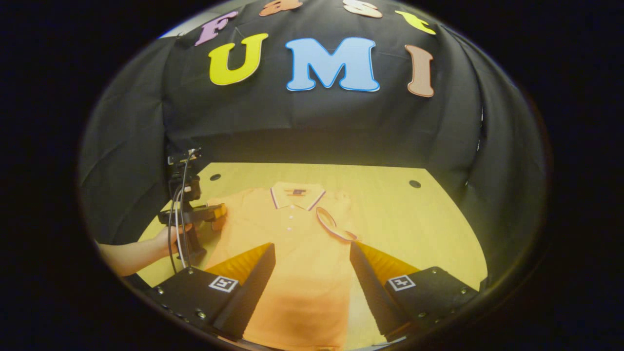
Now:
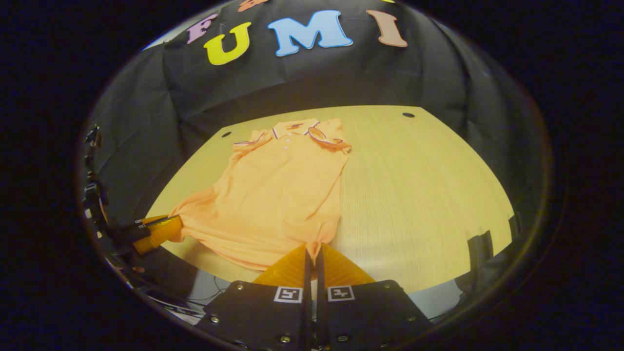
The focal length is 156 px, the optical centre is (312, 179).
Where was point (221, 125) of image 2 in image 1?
[211, 159]
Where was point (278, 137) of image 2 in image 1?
[277, 207]
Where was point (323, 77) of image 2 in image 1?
[335, 128]
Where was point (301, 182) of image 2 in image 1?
[308, 281]
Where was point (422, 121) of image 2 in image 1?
[426, 191]
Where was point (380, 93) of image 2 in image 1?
[390, 153]
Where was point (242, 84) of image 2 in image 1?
[241, 117]
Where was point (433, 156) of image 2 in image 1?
[435, 244]
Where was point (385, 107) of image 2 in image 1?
[392, 169]
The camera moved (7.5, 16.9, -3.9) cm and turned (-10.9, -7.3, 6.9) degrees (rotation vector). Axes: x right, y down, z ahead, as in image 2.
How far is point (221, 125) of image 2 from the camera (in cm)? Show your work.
In image 1: (211, 159)
Lens distortion: too large to triangulate
Depth by eye ≈ 75.7 cm
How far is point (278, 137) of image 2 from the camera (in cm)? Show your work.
In image 1: (277, 207)
Lens distortion: too large to triangulate
Depth by eye ≈ 49.0 cm
